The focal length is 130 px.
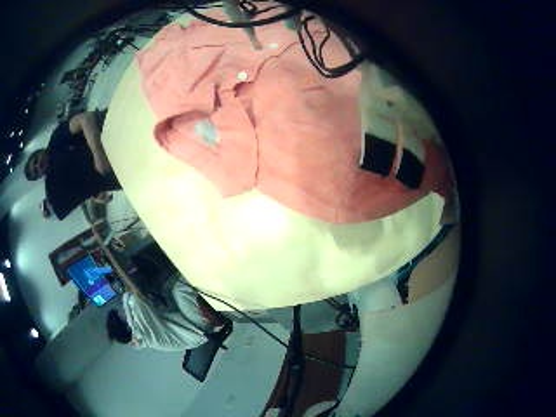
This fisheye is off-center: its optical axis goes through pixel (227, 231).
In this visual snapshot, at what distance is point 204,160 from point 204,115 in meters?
0.066

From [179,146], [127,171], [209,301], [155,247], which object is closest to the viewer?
[179,146]

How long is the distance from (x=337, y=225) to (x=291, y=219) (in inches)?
2.54

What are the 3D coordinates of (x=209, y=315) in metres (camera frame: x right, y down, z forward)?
(-0.154, 0.732, 0.999)

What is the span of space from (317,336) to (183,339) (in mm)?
1076

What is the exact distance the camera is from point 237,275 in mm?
263

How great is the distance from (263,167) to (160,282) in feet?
7.117

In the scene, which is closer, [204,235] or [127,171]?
[204,235]

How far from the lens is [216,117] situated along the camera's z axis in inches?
5.23

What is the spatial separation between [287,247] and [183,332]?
3.723 ft

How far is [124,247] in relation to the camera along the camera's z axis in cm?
233.1

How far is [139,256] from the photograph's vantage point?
176.5 centimetres

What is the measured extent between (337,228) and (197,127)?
0.793 ft

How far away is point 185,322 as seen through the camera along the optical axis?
2.929 feet

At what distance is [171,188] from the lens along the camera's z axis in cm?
23.4

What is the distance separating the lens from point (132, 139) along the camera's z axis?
0.724ft

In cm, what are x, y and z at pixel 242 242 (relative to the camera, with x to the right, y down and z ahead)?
(2.6, 1.9, 21.8)

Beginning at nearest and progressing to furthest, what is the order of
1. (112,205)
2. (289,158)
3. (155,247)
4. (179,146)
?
(289,158)
(179,146)
(155,247)
(112,205)

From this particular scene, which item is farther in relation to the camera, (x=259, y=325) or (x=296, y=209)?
(x=259, y=325)

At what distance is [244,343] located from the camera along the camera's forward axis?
135.2 centimetres

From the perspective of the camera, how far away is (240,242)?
8.63 inches

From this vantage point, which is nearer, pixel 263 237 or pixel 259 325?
pixel 263 237

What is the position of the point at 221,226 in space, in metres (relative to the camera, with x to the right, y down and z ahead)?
(-0.010, -0.008, 0.222)
